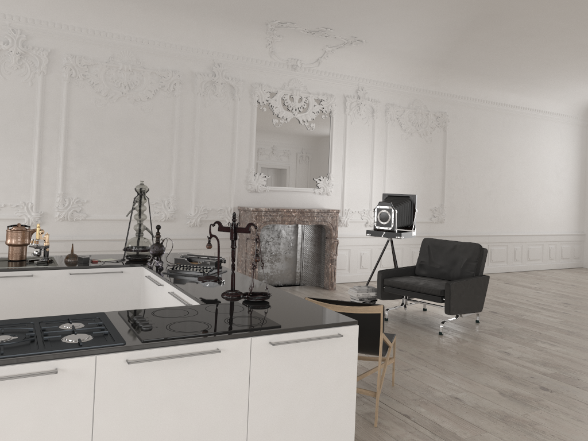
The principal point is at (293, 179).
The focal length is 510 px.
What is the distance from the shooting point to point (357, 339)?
2475mm

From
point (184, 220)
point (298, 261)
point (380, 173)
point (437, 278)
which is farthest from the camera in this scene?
point (380, 173)

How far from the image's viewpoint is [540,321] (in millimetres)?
6330

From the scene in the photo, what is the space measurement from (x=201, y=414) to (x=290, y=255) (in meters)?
6.03

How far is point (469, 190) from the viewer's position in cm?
994

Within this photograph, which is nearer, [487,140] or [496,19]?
[496,19]

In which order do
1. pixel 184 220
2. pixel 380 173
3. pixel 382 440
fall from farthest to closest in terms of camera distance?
pixel 380 173 > pixel 184 220 > pixel 382 440

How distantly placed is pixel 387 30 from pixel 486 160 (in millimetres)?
4291

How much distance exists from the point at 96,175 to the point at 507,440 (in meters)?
5.42

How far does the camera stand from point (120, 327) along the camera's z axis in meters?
2.21

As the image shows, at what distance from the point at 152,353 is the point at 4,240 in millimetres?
4957

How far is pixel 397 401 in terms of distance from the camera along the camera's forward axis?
3.72m

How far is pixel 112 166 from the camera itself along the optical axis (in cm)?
666

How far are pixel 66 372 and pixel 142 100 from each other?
17.8 feet

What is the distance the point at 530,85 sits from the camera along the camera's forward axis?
33.4 ft

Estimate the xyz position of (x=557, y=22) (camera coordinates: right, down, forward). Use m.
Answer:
(3.39, -2.03, 6.54)

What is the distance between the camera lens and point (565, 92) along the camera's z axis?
10.7m

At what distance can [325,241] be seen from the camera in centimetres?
793

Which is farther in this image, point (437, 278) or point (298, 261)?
point (298, 261)

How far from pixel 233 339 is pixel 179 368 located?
0.82 ft

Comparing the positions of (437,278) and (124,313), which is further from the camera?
(437,278)

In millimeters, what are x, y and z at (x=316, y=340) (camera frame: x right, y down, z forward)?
(104, 732, 2317)

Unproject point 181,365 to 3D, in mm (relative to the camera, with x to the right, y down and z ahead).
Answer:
(-454, 747, 2044)
